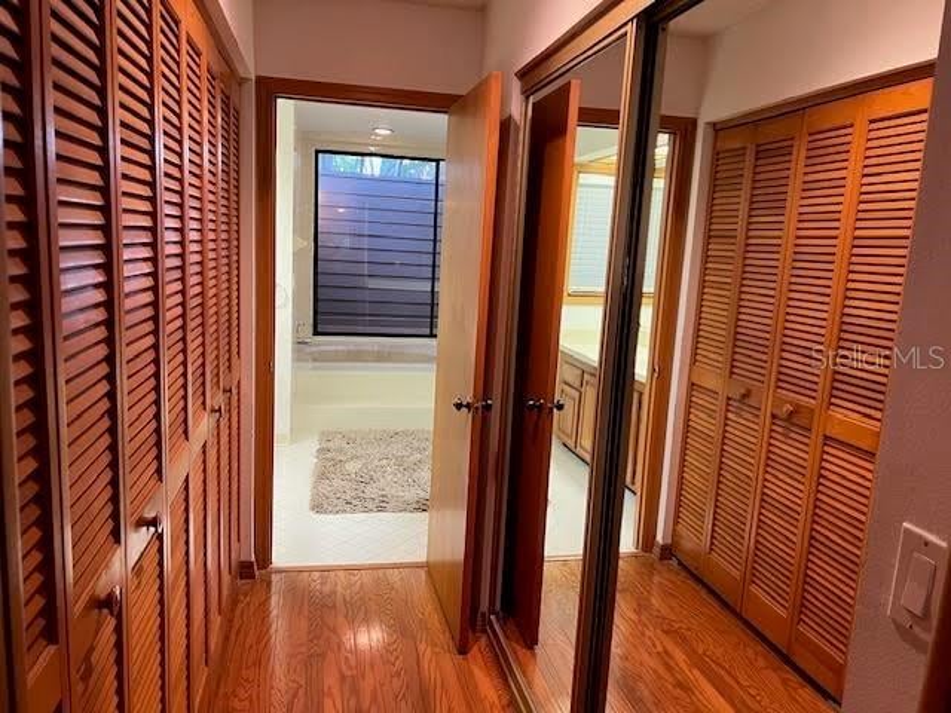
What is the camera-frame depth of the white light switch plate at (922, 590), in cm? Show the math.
Edges: (926, 530), (909, 634)
Actual size across the view ≈ 11.0 cm
Apparent size = √((926 - 909)² + (634 - 530)²) = 105 px
Focal length ≈ 670 px
Distance = focal length × actual size / apparent size = 670 × 11.0 / 105 = 70.2 cm
